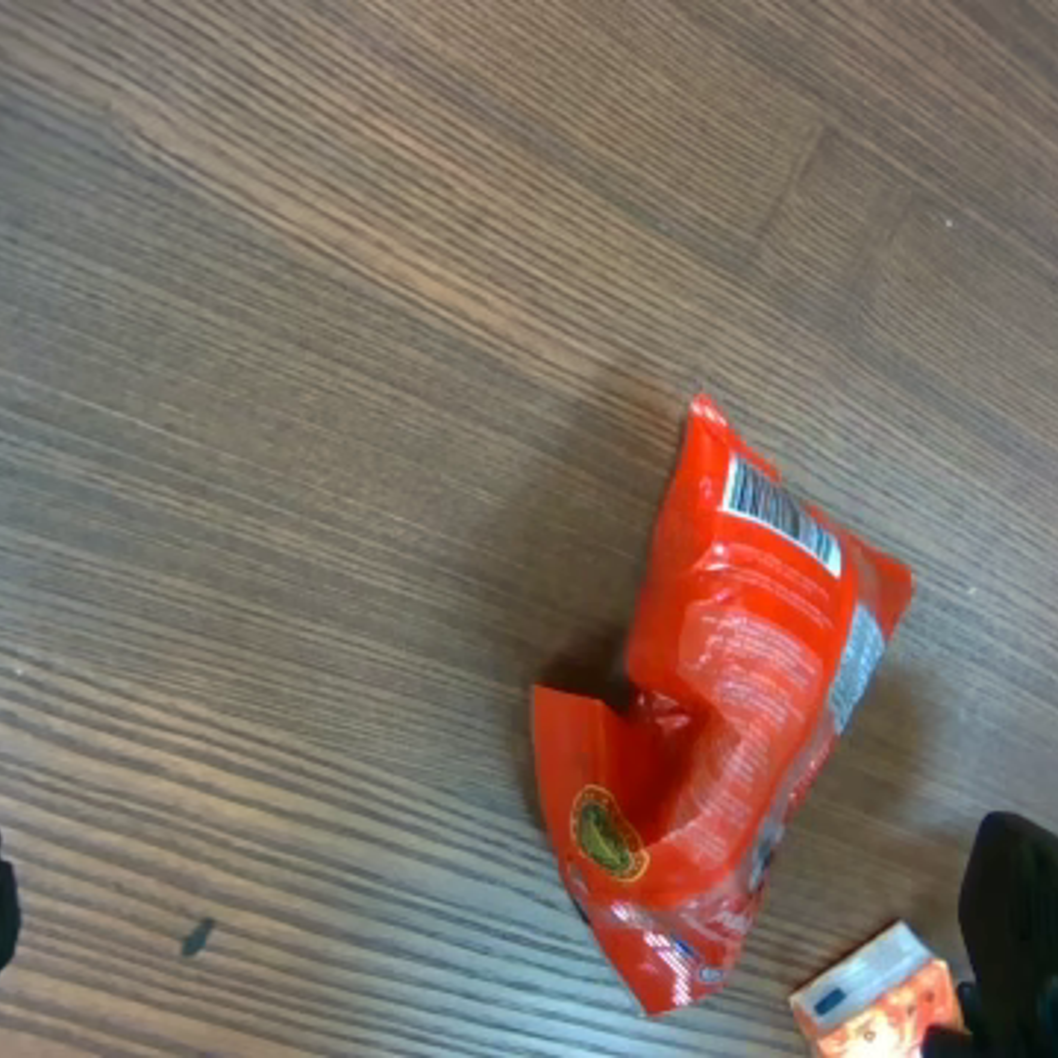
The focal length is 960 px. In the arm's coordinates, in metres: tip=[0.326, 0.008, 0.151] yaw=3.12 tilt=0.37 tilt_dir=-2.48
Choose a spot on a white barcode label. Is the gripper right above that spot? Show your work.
White barcode label: pixel (759, 501)
Spot straight below the gripper: (307, 520)
Offset right in the picture ≈ 0.114 m
Offset up in the picture ≈ 0.006 m
Picture right, in the arm's axes = (cos(yaw), sin(yaw)) = (cos(3.12), sin(3.12)) = (-1.000, 0.022)
Picture up, in the arm's axes = (-sin(yaw), cos(yaw)) = (-0.022, -1.000)
Move = offset right × picture right + offset up × picture up = 0.114 × (-1.000, 0.022) + 0.006 × (-0.022, -1.000) = (-0.114, -0.003) m
Goal = tip + move = (0.326, 0.008) + (-0.114, -0.003) = (0.212, 0.005) m
Length of the move = √((-0.114)² + (-0.003)²) = 0.114 m
Lined up (within 0.02 m)? 0.114 ≥ 0.02, so no
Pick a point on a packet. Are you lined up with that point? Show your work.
Packet: pixel (674, 774)
Spot straight below the gripper: (307, 520)
Offset right in the picture ≈ 0.089 m
Offset up in the picture ≈ -0.065 m
Picture right, in the arm's axes = (cos(yaw), sin(yaw)) = (cos(3.12), sin(3.12)) = (-1.000, 0.022)
Picture up, in the arm's axes = (-sin(yaw), cos(yaw)) = (-0.022, -1.000)
Move = offset right × picture right + offset up × picture up = 0.089 × (-1.000, 0.022) + (-0.065) × (-0.022, -1.000) = (-0.088, 0.067) m
Goal = tip + move = (0.326, 0.008) + (-0.088, 0.067) = (0.238, 0.075) m
Length of the move = √((-0.088)² + 0.067²) = 0.111 m
Lined up (within 0.02 m)? 0.111 ≥ 0.02, so no
